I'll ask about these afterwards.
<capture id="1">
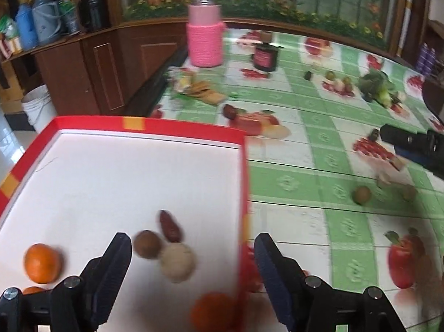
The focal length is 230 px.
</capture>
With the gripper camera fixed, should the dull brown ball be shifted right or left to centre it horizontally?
Left.
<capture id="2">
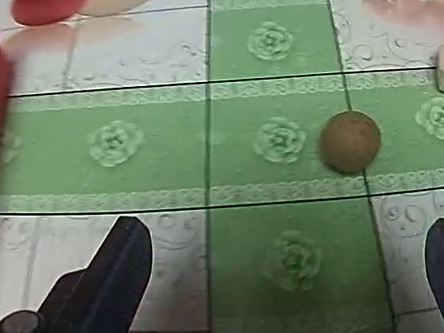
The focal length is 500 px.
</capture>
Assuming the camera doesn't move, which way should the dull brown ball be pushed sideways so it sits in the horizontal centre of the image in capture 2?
Left.
